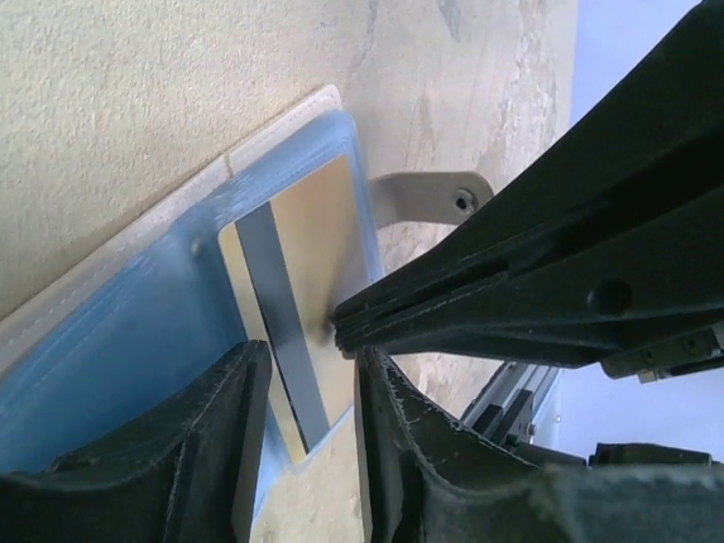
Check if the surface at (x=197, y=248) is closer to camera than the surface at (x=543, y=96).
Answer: Yes.
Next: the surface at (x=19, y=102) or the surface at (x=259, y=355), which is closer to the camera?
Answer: surface at (x=19, y=102)
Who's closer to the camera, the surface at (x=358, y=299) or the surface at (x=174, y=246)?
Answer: surface at (x=174, y=246)
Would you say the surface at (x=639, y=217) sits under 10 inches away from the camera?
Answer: Yes.
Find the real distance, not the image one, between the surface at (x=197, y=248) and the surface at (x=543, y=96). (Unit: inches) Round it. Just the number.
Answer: 16
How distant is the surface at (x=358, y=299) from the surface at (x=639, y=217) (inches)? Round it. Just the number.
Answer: 3
